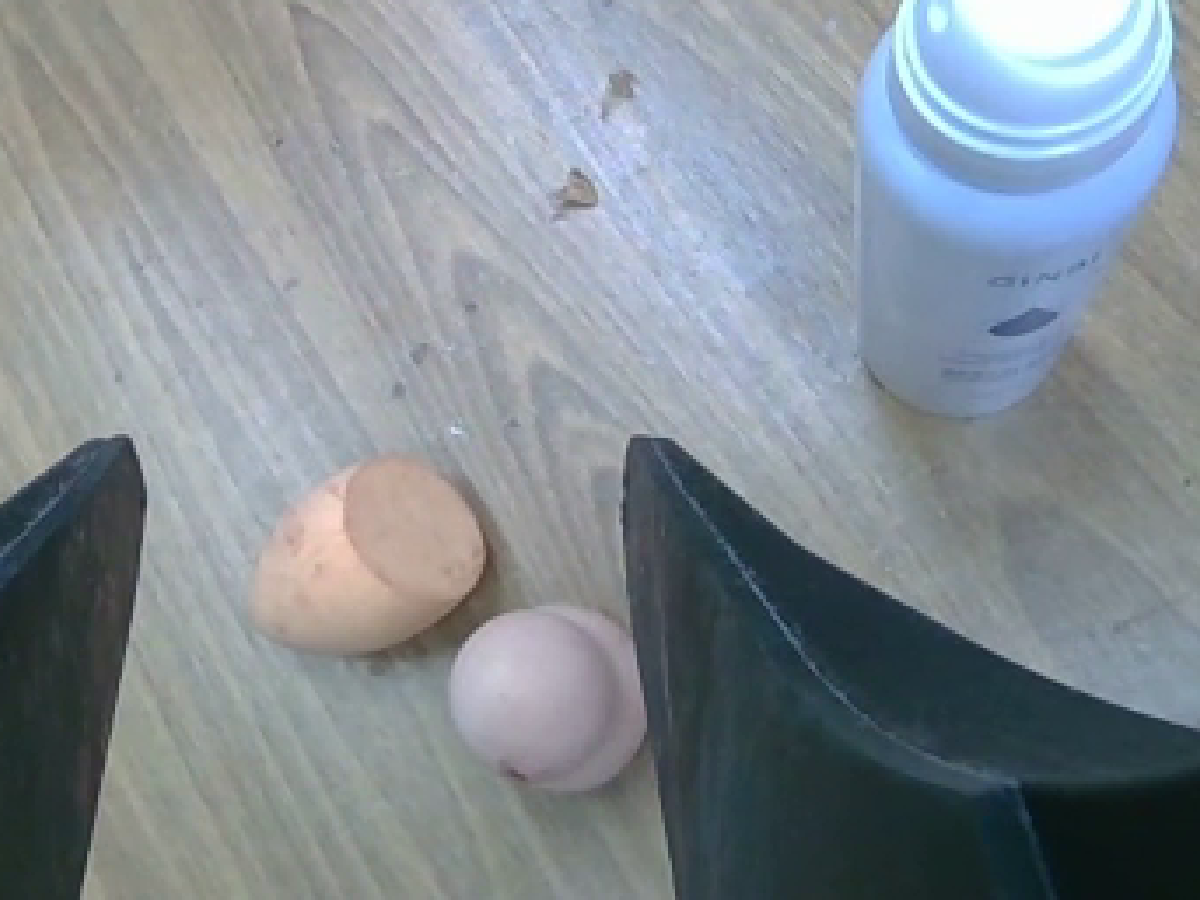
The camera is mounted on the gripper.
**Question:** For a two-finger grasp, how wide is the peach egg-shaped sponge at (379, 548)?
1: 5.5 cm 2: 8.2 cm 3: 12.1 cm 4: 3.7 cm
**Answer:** 4

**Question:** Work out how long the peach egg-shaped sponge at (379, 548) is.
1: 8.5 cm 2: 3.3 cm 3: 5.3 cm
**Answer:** 3

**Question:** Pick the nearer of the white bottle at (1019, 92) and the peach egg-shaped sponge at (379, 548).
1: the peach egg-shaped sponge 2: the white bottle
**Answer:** 2

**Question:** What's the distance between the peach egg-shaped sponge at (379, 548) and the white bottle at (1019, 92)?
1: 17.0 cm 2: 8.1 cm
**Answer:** 1

